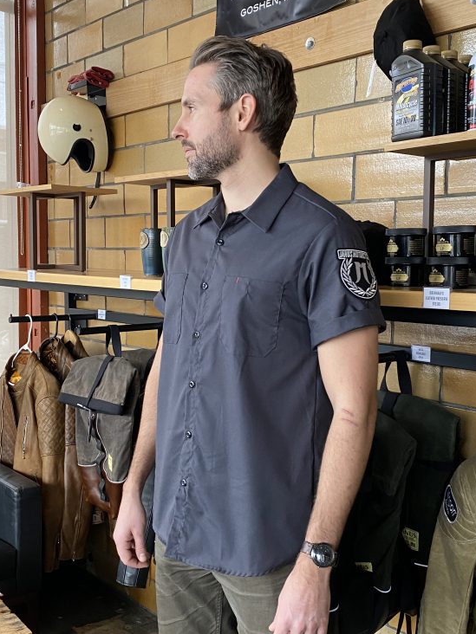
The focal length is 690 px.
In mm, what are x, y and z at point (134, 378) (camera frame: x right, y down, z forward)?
(-312, 188, 2103)

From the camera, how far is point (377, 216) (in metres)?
1.90

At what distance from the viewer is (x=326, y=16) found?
78.2 inches

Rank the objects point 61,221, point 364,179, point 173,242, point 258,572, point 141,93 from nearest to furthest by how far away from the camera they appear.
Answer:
point 258,572, point 173,242, point 364,179, point 141,93, point 61,221

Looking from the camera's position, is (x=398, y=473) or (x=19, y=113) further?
(x=19, y=113)

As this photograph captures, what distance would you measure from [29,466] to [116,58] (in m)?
1.67

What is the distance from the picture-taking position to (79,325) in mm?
3046

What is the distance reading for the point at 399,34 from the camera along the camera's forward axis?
1653 millimetres

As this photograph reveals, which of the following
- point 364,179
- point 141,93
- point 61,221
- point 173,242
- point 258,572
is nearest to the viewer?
point 258,572

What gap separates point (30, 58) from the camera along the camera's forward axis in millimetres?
3368

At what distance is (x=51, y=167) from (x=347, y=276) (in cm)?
246

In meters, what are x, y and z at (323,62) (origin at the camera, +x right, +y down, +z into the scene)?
(0.25, -0.74, 2.01)

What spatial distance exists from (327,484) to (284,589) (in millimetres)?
193

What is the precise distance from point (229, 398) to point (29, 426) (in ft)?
5.21

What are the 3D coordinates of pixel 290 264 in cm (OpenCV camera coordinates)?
(10, -10, 127)

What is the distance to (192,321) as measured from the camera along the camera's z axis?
1386 millimetres

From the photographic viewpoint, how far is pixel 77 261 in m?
2.78

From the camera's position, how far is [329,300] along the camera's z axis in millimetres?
1233

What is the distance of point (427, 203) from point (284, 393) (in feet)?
2.20

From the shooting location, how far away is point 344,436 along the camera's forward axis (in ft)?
3.98

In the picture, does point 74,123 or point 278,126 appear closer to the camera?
point 278,126

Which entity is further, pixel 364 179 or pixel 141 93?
pixel 141 93

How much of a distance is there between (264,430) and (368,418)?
0.19 m
